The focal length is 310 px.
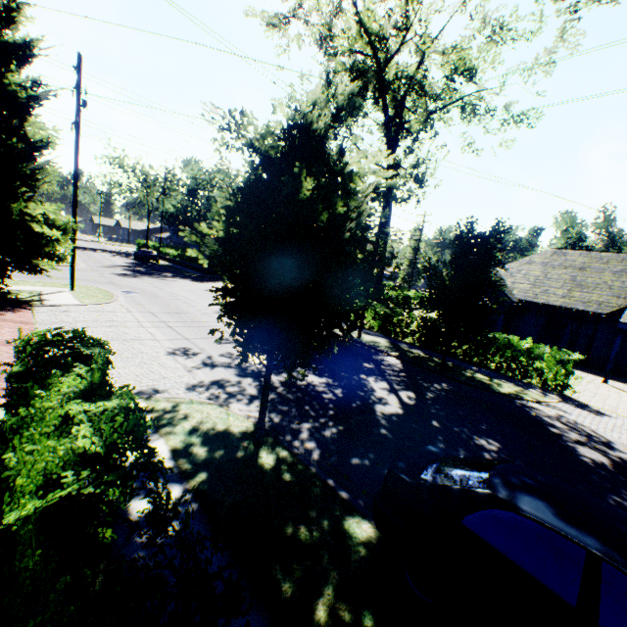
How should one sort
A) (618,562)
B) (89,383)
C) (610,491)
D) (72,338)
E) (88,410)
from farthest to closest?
(610,491), (72,338), (89,383), (88,410), (618,562)

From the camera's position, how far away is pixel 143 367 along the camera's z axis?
8.93m

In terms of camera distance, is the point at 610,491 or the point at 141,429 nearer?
the point at 141,429

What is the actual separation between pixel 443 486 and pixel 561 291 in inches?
943

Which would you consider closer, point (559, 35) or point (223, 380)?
point (223, 380)

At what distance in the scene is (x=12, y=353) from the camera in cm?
843

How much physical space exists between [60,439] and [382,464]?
5.40 metres

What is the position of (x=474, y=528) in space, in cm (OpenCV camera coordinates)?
(174, 233, 339)

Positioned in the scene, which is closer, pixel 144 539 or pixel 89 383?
pixel 144 539

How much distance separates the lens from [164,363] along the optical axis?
9.49 m

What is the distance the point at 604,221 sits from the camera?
6850 cm

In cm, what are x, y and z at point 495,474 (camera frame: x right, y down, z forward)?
(222, 196, 382)

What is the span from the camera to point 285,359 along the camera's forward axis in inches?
205

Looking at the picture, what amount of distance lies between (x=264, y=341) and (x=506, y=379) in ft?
40.7

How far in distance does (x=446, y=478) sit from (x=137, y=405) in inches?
153

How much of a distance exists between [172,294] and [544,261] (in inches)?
1103

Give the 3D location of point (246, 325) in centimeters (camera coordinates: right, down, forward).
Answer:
(-117, 21, 546)

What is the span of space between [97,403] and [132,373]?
5.26 metres

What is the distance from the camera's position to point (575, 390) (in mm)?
14070

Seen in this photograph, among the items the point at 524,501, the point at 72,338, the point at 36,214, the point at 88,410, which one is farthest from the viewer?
the point at 36,214

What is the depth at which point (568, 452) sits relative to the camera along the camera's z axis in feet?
26.7

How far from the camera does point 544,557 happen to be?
2996 mm

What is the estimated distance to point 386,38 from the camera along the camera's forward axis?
15367mm
